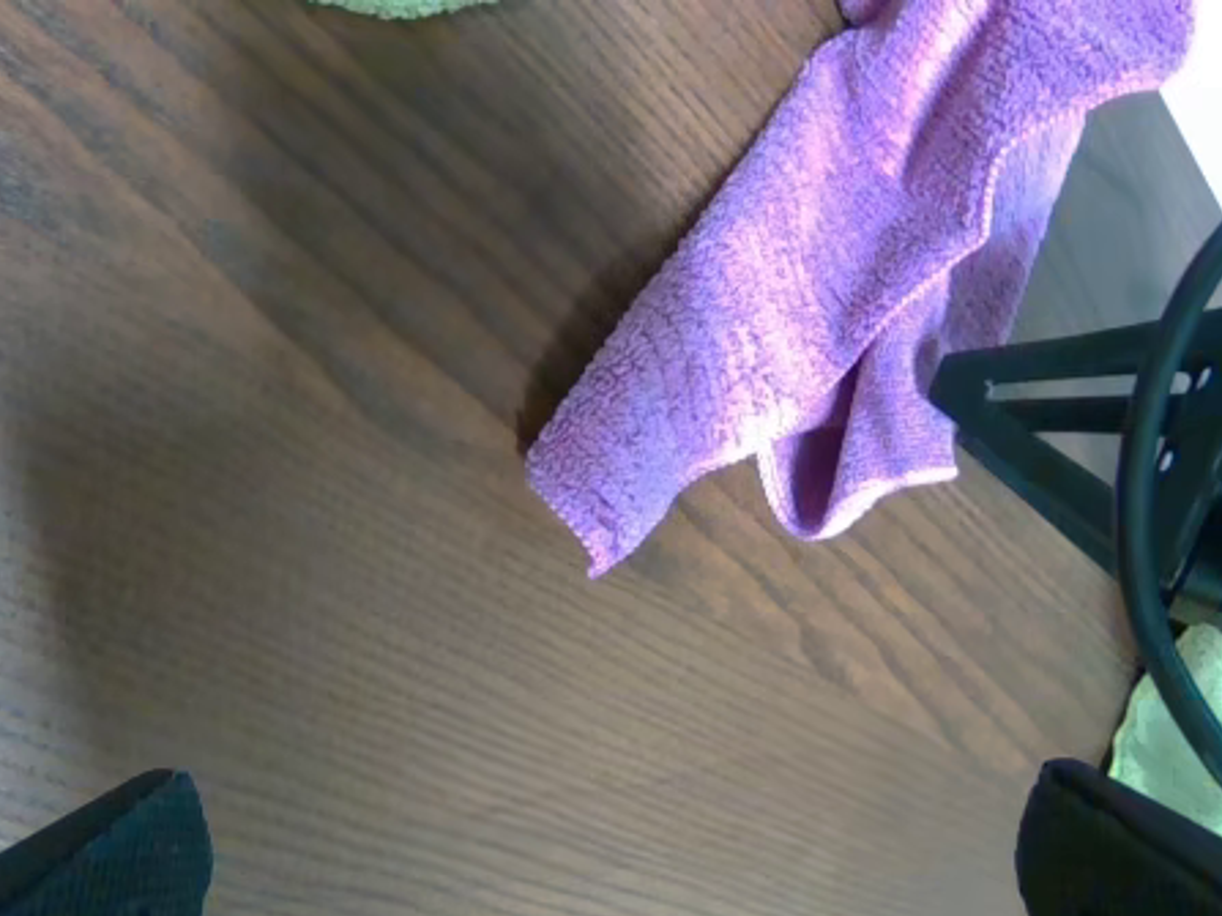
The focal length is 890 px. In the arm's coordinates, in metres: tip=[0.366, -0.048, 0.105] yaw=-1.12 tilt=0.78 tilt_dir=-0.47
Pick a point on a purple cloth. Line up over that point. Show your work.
Purple cloth: pixel (843, 274)
Going straight down, the gripper lands at: (251, 644)
Gap right in the picture ≈ 0.163 m
Gap up in the picture ≈ 0.096 m
Picture right, in the arm's axes = (cos(yaw), sin(yaw)) = (cos(-1.12), sin(-1.12)) = (0.436, -0.900)
Picture up, in the arm's axes = (-sin(yaw), cos(yaw)) = (0.900, 0.436)
Move = gap right × picture right + gap up × picture up = 0.163 × (0.436, -0.900) + 0.096 × (0.900, 0.436) = (0.157, -0.105) m
Goal = tip + move = (0.366, -0.048) + (0.157, -0.105) = (0.523, -0.153) m
Distance to move = √(0.157² + (-0.105)²) = 0.189 m
Already lined up (within 0.02 m)? 0.189 ≥ 0.02, so no
